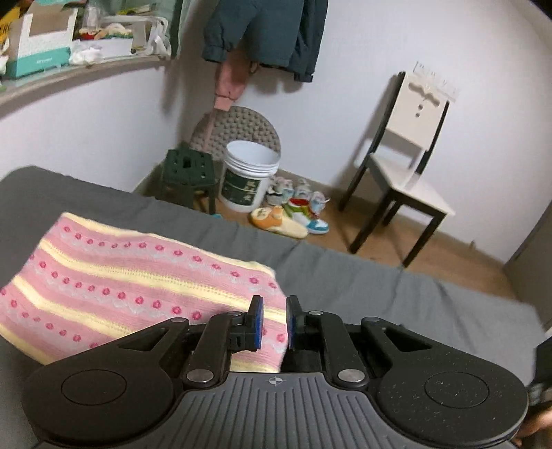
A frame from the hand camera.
Does the spot at pixel (267,144) appear closer to the camera than the spot at pixel (357,44) in this picture? Answer yes or no.

No

Which is nearer in depth, the spot at pixel (123,405) or the spot at pixel (333,163)? Reply in plain English.

The spot at pixel (123,405) is in front.

Work out how far the spot at pixel (158,424) is from the spot at pixel (357,44). Reply in plain English.

It's about 1429 millimetres.

